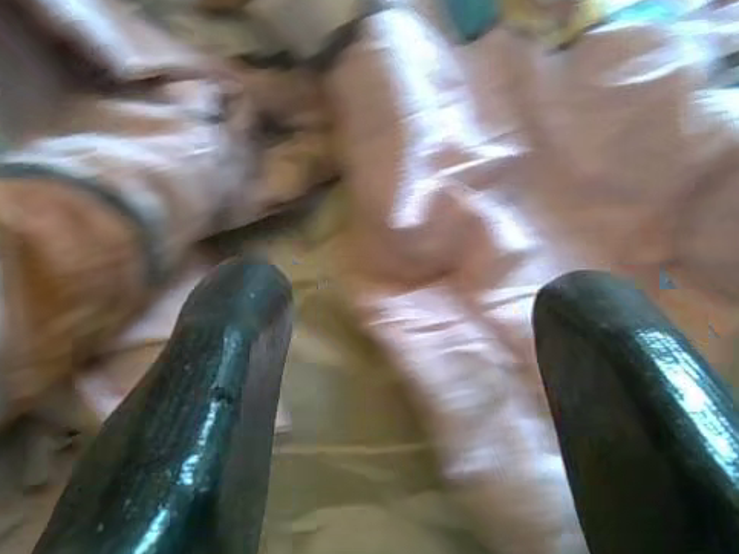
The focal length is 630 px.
- the blanket seen at (x=519, y=144) depth value (cm): 32.2
- closest to lens, the point at (x=635, y=245) or the point at (x=22, y=493): point at (x=22, y=493)
- depth of the point at (x=473, y=337) (cm): 25.3
- dist the point at (x=473, y=337) to the blanket seen at (x=519, y=144) (cm): 12.2
- how much farther the point at (x=572, y=32) is than the point at (x=109, y=254) (cm): 11.0
- range to the point at (x=479, y=455) (cm): 23.3
- 3D distance between the point at (x=109, y=254) and the point at (x=635, y=245) (cm): 23.7
